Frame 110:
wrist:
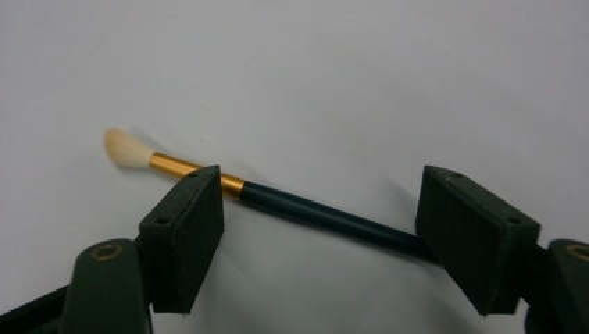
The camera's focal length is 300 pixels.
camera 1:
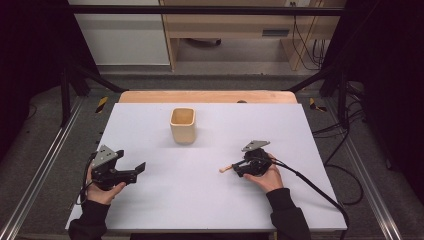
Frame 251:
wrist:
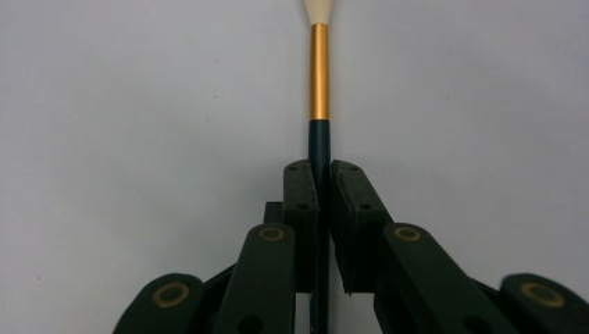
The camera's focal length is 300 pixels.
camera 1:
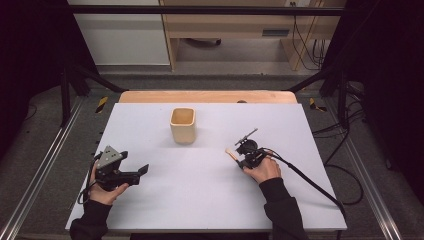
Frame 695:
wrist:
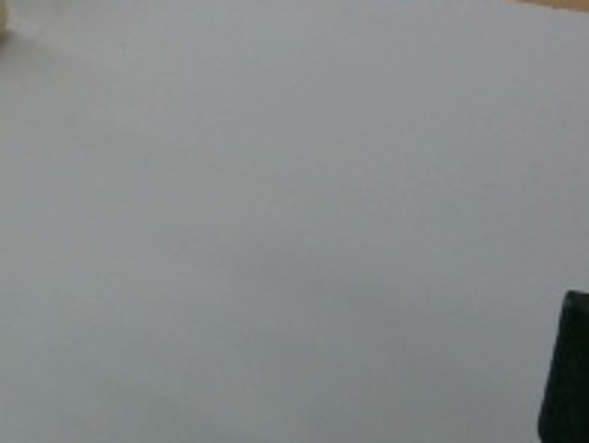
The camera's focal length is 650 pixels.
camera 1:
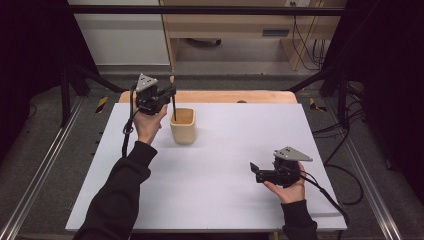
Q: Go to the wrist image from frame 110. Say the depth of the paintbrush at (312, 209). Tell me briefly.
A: Measured from the camera, the paintbrush at (312, 209) is 4.0 inches away.
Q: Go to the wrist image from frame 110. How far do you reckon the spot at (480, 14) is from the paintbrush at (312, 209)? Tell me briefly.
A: Measured point to point, the spot at (480, 14) and the paintbrush at (312, 209) are 5.3 inches apart.
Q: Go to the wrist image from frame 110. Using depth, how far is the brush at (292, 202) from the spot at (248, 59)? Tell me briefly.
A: The brush at (292, 202) and the spot at (248, 59) sit about 2.8 inches from each other.
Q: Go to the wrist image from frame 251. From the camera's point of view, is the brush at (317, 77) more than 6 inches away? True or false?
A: False.
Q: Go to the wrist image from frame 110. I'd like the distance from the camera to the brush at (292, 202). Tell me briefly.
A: The distance from the camera to the brush at (292, 202) is 4.0 inches.
